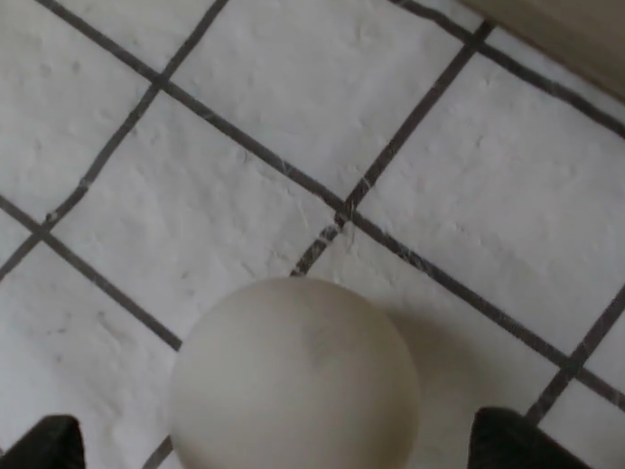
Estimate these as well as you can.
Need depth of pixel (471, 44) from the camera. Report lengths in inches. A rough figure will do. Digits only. 6
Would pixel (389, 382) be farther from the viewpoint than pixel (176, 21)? No.
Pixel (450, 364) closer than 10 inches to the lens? Yes.
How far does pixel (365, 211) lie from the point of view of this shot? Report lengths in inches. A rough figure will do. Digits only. 6
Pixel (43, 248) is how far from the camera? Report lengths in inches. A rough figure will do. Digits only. 6
